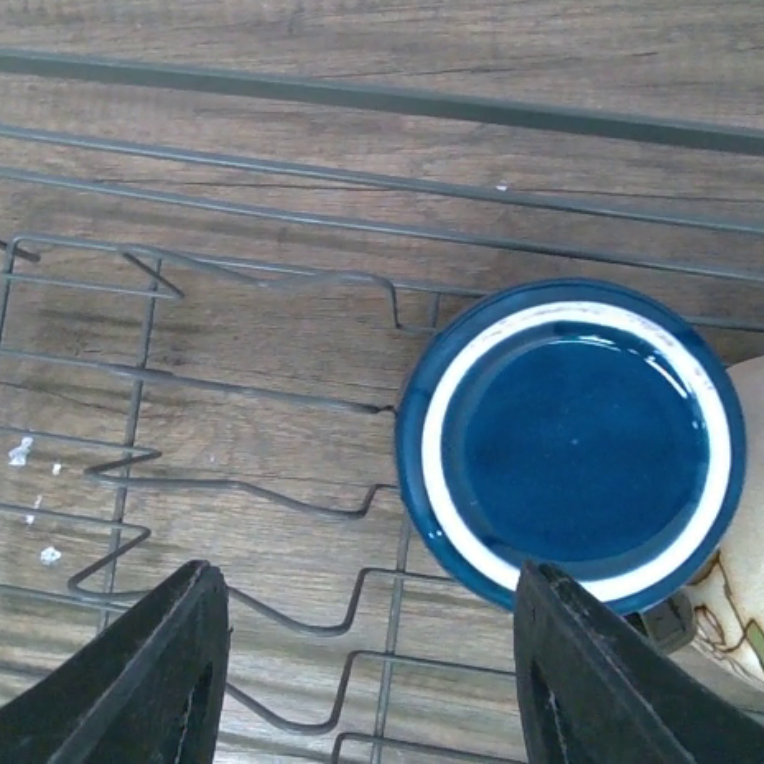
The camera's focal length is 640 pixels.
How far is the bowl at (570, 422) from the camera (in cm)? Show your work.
Actual size ≈ 8.1 cm
Opposite edges: (395, 437), (744, 452)
Size in pixels = √((744 - 395)² + (452 - 437)²) = 349 px
Distance from the camera = focal length × actual size / size in pixels = 640 × 8.1 / 349 = 14.9 cm
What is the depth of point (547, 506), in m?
0.152
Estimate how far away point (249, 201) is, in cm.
26.6
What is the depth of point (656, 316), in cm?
15.0
